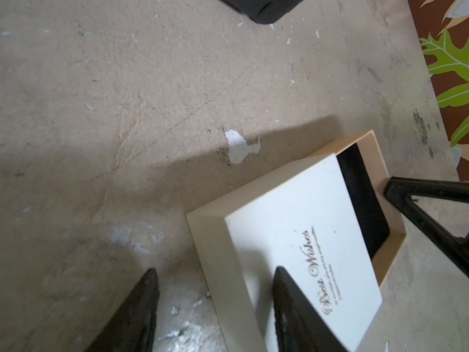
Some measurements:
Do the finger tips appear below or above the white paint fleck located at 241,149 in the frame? In the frame, the finger tips are below the white paint fleck located at 241,149.
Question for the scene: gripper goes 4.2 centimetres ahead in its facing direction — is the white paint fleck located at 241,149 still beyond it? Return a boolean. True
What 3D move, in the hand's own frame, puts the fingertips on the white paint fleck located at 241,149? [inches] Shift 0.6 inches right, 0.9 inches up and 2.8 inches forward.
